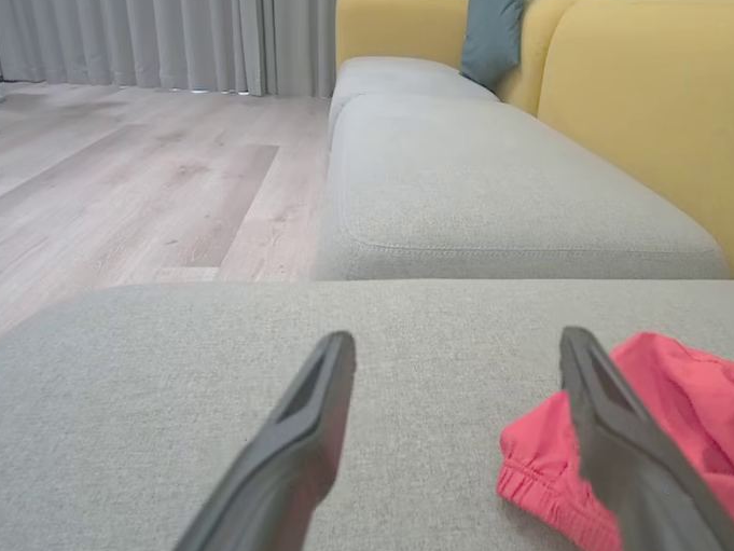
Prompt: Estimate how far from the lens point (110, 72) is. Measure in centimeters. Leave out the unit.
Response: 363.5

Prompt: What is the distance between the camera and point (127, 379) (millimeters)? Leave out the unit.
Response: 350

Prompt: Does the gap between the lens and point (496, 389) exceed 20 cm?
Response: Yes.

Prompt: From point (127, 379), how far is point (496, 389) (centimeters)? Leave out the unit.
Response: 22.9

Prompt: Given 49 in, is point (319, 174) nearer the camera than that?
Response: No.

